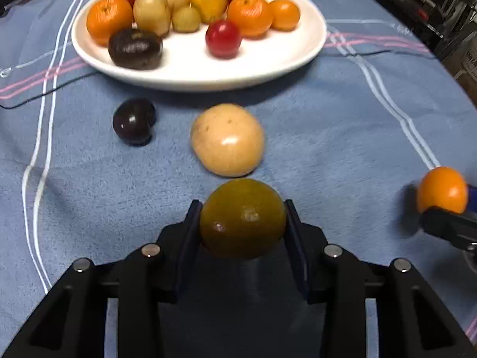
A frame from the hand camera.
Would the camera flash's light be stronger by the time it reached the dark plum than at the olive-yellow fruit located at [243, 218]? no
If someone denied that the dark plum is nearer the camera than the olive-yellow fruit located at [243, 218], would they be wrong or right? right
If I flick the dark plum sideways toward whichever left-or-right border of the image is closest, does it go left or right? left
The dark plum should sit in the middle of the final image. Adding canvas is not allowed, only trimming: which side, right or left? right
